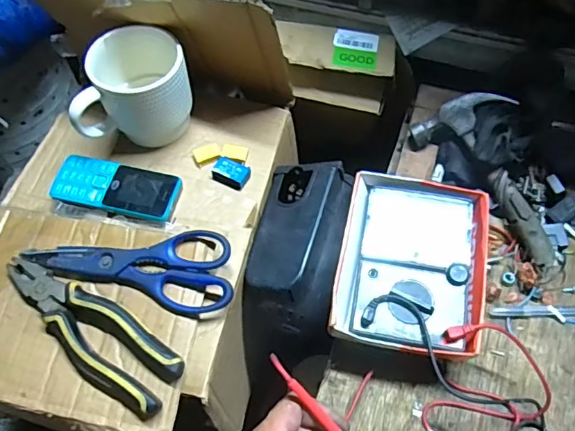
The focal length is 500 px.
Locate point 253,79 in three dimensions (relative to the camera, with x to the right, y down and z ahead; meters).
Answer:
(-0.039, -0.155, 0.574)

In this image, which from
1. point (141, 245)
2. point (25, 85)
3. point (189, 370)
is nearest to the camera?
point (189, 370)

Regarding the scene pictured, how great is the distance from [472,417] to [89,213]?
41.4cm

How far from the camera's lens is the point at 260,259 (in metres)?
0.506

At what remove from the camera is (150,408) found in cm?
40.8

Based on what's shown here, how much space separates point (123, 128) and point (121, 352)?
23.1 cm

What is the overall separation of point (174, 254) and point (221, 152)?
13.5 cm

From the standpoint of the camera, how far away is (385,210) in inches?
19.18

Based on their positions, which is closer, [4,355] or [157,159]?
[4,355]

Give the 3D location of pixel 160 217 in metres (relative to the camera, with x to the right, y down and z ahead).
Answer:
(-0.123, 0.002, 0.489)

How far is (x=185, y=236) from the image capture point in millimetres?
467

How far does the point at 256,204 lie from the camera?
511mm

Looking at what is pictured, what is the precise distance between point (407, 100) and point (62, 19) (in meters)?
0.414

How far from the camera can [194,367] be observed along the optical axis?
16.87 inches

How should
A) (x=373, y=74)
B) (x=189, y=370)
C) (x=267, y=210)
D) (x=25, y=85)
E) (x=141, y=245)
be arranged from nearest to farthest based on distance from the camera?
(x=189, y=370) < (x=141, y=245) < (x=267, y=210) < (x=373, y=74) < (x=25, y=85)

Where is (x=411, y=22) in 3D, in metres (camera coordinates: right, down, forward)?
(0.150, -0.233, 0.607)

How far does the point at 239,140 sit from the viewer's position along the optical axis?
0.562 metres

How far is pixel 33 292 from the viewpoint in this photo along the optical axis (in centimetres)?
45.8

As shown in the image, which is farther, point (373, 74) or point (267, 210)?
point (373, 74)

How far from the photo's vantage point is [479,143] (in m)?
0.522

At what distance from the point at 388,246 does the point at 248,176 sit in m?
0.163

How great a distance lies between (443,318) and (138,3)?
402 millimetres

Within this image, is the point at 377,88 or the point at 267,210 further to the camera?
the point at 377,88
